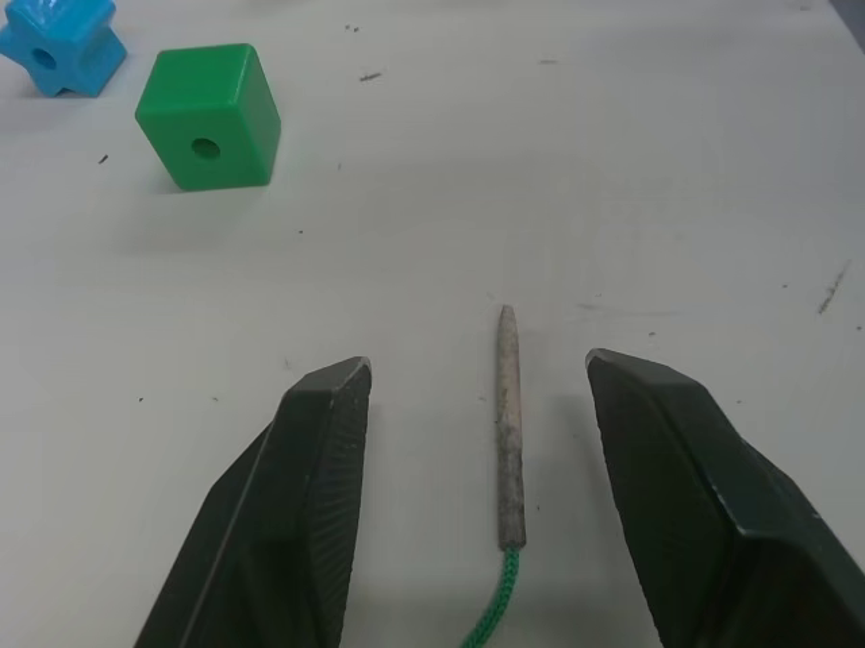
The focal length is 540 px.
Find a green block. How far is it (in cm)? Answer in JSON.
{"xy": [208, 118], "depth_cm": 14.2}
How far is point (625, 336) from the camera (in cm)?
12.2
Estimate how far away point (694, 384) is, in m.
0.07
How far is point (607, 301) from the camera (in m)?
0.13
